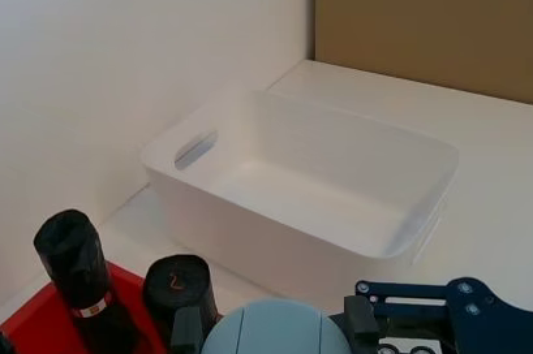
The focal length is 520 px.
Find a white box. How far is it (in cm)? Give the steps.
Location: (312, 199)
Endpoints: (258, 284), (318, 105)
Span in pixels = sqrt((318 - 258)^2 + (284 - 105)^2) = 189 px
True span: about 21.8 cm
Distance = focal length * true span / span in pixels = 520 * 21.8 / 189 = 60.0 cm
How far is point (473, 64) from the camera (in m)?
0.826
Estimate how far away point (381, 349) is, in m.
0.164
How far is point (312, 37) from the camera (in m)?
1.000
